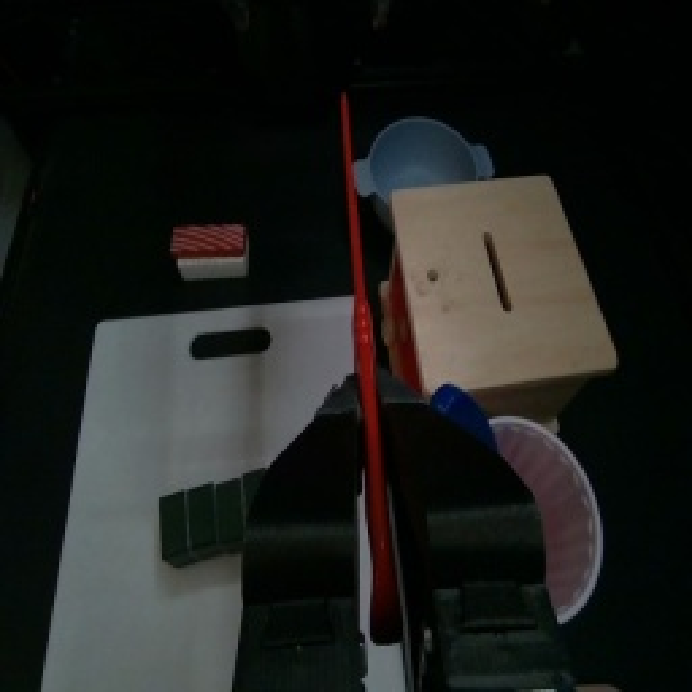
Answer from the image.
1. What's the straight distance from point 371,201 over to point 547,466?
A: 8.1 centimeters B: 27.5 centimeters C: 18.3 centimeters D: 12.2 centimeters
B
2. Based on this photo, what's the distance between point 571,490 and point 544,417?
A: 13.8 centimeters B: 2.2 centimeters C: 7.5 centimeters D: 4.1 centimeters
C
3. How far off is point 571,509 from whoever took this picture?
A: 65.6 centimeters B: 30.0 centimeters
B
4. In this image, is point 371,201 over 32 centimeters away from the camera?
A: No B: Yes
B
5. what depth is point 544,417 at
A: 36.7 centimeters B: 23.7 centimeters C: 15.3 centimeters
A
